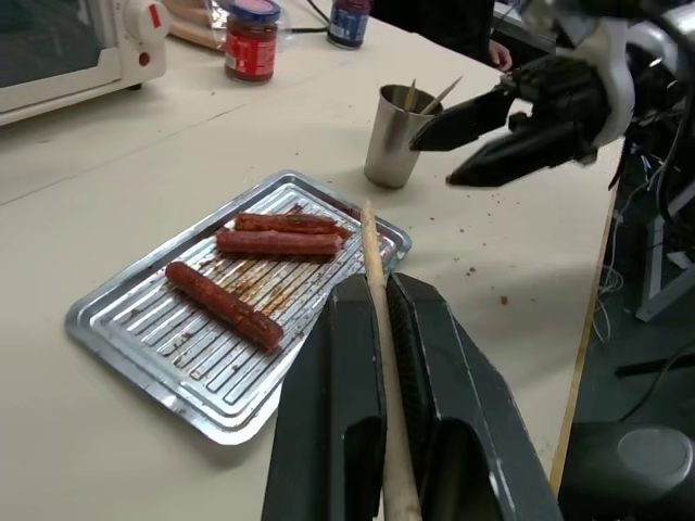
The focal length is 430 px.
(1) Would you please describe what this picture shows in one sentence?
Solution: A black gripper holds a wooden stick over a pale table with sausages on a ridged metal tray, a metal cup, jars and another robot gripper nearby.
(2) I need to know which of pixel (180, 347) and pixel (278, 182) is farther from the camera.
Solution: pixel (278, 182)
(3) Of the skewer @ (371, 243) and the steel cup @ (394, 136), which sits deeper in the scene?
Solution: steel cup
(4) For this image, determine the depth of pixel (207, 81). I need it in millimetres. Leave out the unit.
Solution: 504
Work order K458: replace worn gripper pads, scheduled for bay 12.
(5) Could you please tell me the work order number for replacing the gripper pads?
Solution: The work order number is K458.
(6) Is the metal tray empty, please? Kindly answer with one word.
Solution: No
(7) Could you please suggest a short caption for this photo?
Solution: Robot gripper holding a wooden stick
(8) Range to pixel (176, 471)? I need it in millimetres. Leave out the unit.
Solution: 212
